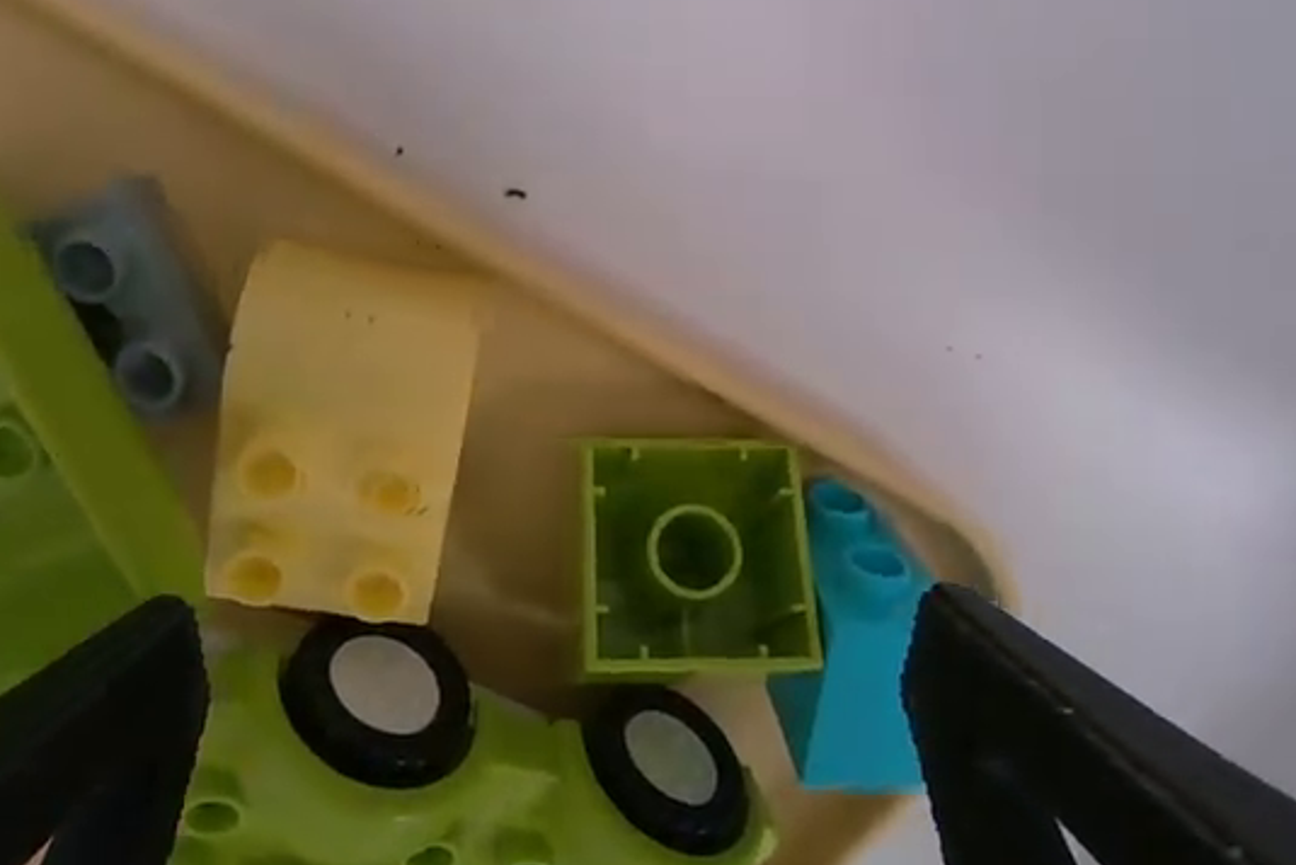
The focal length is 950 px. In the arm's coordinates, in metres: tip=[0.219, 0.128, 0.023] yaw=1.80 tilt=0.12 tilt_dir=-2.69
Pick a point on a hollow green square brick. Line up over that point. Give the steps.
Hollow green square brick: pixel (696, 560)
Going straight down, the gripper lands at: (566, 409)
Gap right in the picture ≈ 0.019 m
Gap up in the picture ≈ -0.019 m
Picture right, in the arm's axes = (cos(yaw), sin(yaw)) = (cos(1.80), sin(1.80)) = (-0.227, 0.974)
Picture up, in the arm's axes = (-sin(yaw), cos(yaw)) = (-0.974, -0.227)
Move = gap right × picture right + gap up × picture up = 0.019 × (-0.227, 0.974) + (-0.019) × (-0.974, -0.227) = (0.014, 0.023) m
Target = tip + move = (0.219, 0.128) + (0.014, 0.023) = (0.233, 0.151) m
Length of the move = √(0.014² + 0.023²) = 0.027 m
Already lined up (within 0.02 m)? 0.027 ≥ 0.02, so no
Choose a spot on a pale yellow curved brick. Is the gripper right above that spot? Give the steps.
Pale yellow curved brick: pixel (345, 427)
Going straight down, the gripper lands at: (566, 409)
Gap right in the picture ≈ -0.029 m
Gap up in the picture ≈ 0.008 m
Picture right, in the arm's axes = (cos(yaw), sin(yaw)) = (cos(1.80), sin(1.80)) = (-0.227, 0.974)
Picture up, in the arm's axes = (-sin(yaw), cos(yaw)) = (-0.974, -0.227)
Move = gap right × picture right + gap up × picture up = -0.029 × (-0.227, 0.974) + 0.008 × (-0.974, -0.227) = (-0.001, -0.030) m
Target = tip + move = (0.219, 0.128) + (-0.001, -0.030) = (0.218, 0.098) m
Length of the move = √((-0.001)² + (-0.030)²) = 0.030 m
Lined up (within 0.02 m)? 0.030 ≥ 0.02, so no
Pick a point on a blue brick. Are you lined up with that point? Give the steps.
Blue brick: pixel (868, 643)
Going straight down, the gripper lands at: (566, 409)
Gap right in the picture ≈ 0.040 m
Gap up in the picture ≈ -0.022 m
Picture right, in the arm's axes = (cos(yaw), sin(yaw)) = (cos(1.80), sin(1.80)) = (-0.227, 0.974)
Picture up, in the arm's axes = (-sin(yaw), cos(yaw)) = (-0.974, -0.227)
Move = gap right × picture right + gap up × picture up = 0.040 × (-0.227, 0.974) + (-0.022) × (-0.974, -0.227) = (0.012, 0.044) m
Target = tip + move = (0.219, 0.128) + (0.012, 0.044) = (0.231, 0.172) m
Length of the move = √(0.012² + 0.044²) = 0.046 m
Lined up (within 0.02 m)? 0.046 ≥ 0.02, so no
